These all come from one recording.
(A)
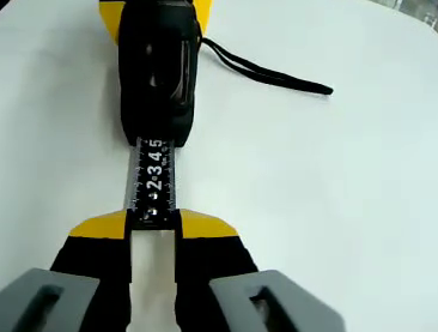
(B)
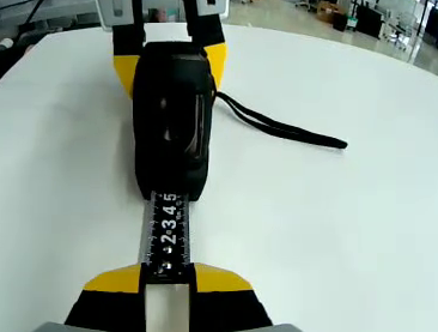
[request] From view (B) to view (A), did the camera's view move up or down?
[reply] down
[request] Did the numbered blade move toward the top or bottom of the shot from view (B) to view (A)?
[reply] top
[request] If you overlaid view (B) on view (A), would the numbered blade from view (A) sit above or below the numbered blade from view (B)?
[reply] above
